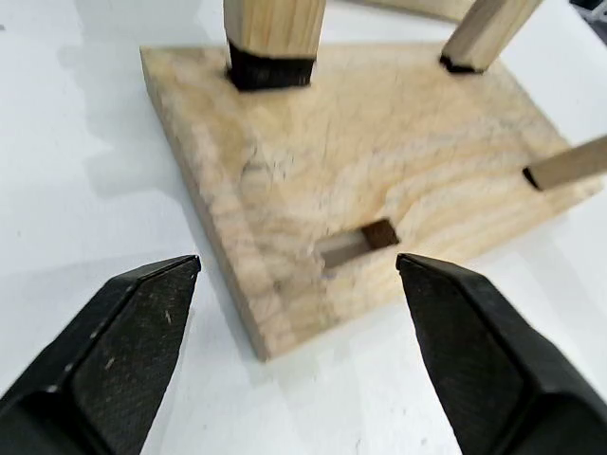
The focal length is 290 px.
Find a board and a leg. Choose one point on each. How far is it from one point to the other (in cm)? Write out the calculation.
Board: pixel (386, 158), depth ~ 14.7 cm
Leg: pixel (582, 161), depth ~ 14.9 cm
Gap in the image plane ~ 10.4 cm
Depth gap = 14.9 - 14.7 = 0.2 cm
Distance = sqrt(gap in the image plane**2 + depth gap**2) = sqrt(10.4**2 + 0.2**2) = 10.4 cm
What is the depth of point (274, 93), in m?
0.143
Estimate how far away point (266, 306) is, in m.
0.102
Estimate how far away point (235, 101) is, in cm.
13.5
